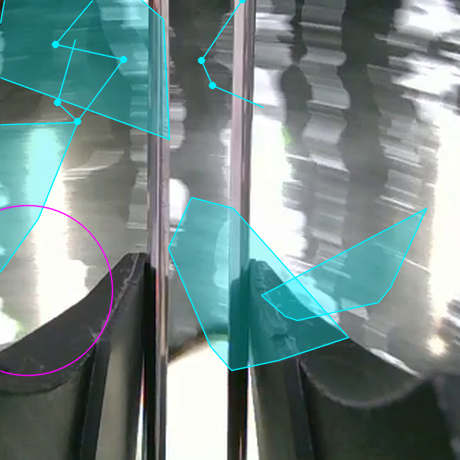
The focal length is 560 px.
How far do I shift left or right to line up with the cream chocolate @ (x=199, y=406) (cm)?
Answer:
Something like 0.3 cm left.
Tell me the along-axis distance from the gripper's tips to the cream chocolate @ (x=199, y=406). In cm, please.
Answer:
I'd say 4.3 cm.
